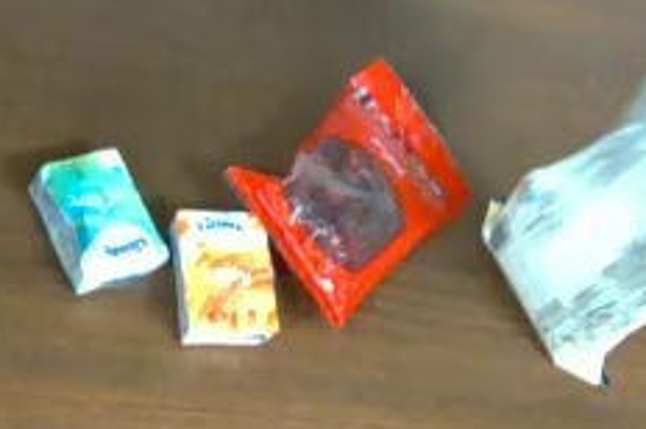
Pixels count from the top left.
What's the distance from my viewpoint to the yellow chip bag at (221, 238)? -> 51.1cm or so.
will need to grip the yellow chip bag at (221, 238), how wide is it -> Approximately 5.2cm.
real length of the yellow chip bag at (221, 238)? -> Approximately 7.4cm.
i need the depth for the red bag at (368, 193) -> Roughly 55.0cm from the viewpoint.
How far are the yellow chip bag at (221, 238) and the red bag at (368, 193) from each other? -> Best guess: 10.1cm.
